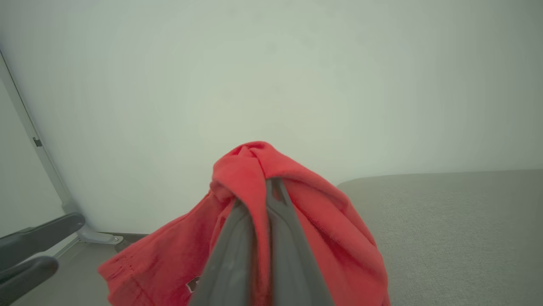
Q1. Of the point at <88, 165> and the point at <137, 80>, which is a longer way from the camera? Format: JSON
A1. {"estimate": "point at <88, 165>"}

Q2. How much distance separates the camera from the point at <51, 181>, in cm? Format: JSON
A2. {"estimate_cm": 75.5}

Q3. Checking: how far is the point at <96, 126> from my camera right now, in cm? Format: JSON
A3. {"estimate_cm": 66.5}

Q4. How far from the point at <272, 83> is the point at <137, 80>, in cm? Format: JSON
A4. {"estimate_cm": 38.0}

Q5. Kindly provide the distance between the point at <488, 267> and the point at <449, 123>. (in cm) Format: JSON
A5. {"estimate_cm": 37.8}

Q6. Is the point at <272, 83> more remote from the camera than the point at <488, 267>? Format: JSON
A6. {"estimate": true}

